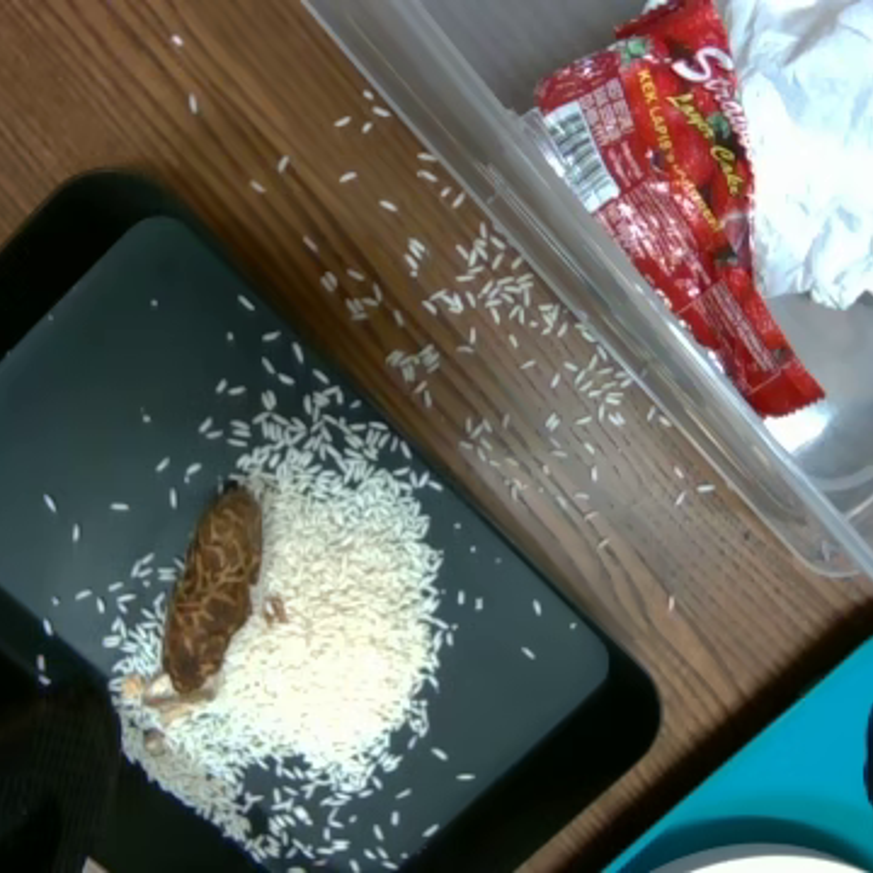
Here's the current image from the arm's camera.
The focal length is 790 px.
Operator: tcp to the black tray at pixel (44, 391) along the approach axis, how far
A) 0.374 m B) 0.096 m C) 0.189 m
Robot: C
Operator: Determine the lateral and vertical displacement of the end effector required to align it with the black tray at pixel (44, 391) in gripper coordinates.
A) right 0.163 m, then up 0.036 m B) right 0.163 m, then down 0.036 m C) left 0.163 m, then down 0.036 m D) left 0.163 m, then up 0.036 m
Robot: C
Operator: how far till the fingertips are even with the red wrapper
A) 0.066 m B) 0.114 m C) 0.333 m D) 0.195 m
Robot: D
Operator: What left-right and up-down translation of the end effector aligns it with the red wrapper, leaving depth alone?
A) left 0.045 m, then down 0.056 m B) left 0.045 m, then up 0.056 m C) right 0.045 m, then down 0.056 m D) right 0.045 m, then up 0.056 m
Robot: D
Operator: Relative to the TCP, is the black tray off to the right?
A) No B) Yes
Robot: A
